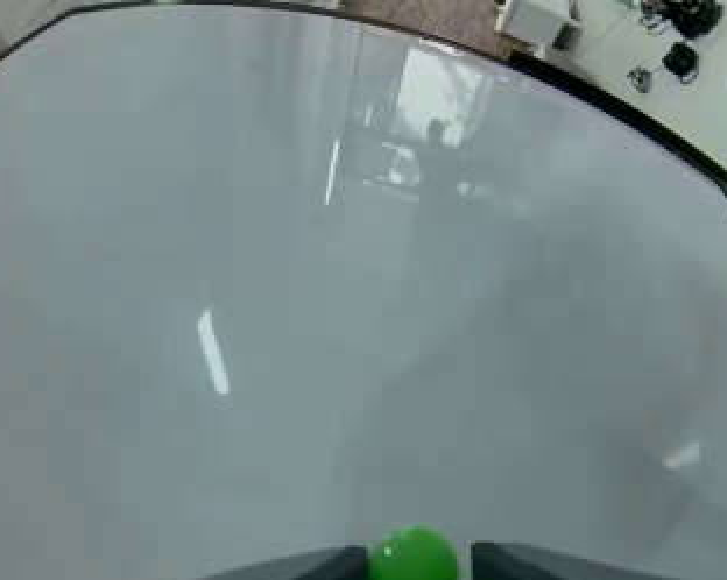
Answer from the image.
Along the camera's viewing axis, the spot at pixel <343, 467> is 12.3cm out.
The range from the camera to the big whiteboard at <259, 292> is 16.5cm.
Of the two, the spot at pixel <665, 476> and the spot at pixel <201, 548>, the farther is the spot at pixel <665, 476>.
Measured from the camera, the spot at pixel <639, 390> sits behind the spot at pixel <429, 513> by 3.8cm.
The camera is separated from the spot at pixel <227, 301> by 16.1cm.
Between the spot at pixel <343, 467> and the big whiteboard at <259, 292>, the distance is 8.8cm.
The image puts the spot at pixel <168, 322> at a depth of 15.3cm.
